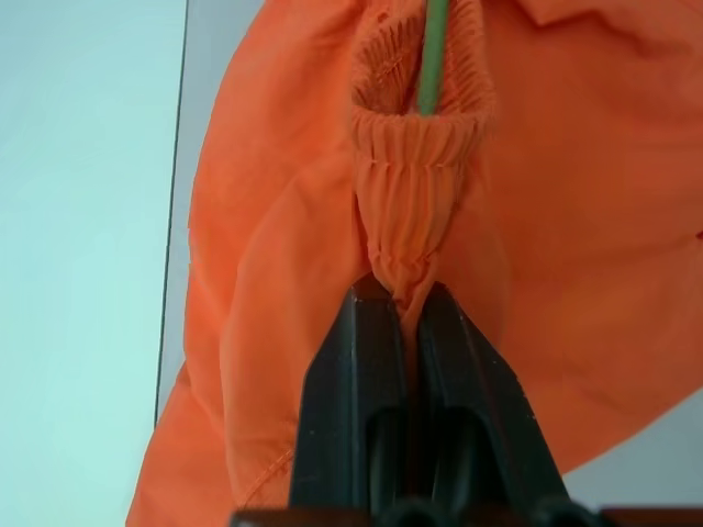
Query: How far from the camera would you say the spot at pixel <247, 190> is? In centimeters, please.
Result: 13.1cm
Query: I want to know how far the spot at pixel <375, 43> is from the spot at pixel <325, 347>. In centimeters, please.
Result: 6.1cm
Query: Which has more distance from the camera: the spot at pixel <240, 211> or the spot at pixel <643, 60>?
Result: the spot at pixel <643, 60>
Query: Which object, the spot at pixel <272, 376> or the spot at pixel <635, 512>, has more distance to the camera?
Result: the spot at pixel <272, 376>
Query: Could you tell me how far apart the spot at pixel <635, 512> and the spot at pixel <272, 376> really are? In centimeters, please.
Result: 7.3cm
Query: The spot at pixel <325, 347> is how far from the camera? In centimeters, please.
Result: 6.9cm
